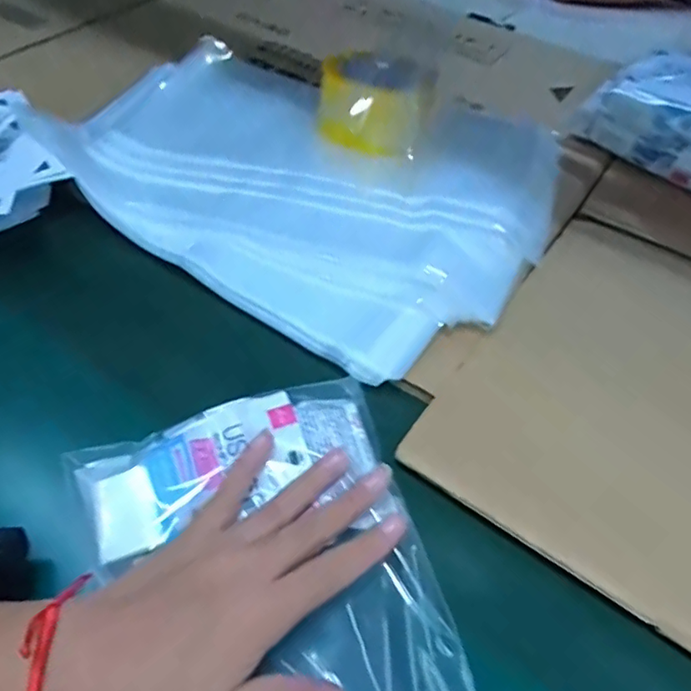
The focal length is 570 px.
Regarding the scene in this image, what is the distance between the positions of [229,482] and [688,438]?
0.37 m

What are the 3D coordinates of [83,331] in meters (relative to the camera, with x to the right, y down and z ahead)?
(-0.304, -0.016, 0.658)

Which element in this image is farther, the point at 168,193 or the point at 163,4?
the point at 163,4

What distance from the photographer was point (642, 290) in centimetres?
46.8

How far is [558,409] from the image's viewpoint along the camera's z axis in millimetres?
478

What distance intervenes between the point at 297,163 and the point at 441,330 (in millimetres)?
253

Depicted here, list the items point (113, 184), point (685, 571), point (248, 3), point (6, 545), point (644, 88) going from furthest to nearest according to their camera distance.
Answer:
point (248, 3) → point (644, 88) → point (113, 184) → point (685, 571) → point (6, 545)

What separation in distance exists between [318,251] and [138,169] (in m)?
0.19

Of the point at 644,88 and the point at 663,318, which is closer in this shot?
the point at 663,318

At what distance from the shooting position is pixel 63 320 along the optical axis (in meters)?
0.63

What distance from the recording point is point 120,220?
47.2cm

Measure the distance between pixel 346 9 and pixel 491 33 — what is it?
19.2 cm

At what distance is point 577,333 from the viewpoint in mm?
475

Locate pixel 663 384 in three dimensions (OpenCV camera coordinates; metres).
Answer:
(0.262, 0.032, 0.467)

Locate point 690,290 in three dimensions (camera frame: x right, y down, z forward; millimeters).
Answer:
(281, -45, 462)

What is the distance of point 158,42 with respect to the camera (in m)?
0.82

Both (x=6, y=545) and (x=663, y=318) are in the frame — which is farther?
(x=663, y=318)

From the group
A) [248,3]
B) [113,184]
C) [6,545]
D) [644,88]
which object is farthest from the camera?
[248,3]

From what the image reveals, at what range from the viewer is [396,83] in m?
0.50

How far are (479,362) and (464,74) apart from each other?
14.45 inches

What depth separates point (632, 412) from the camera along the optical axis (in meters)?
0.47

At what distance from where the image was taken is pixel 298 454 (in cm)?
32.6

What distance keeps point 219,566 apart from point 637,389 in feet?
1.22
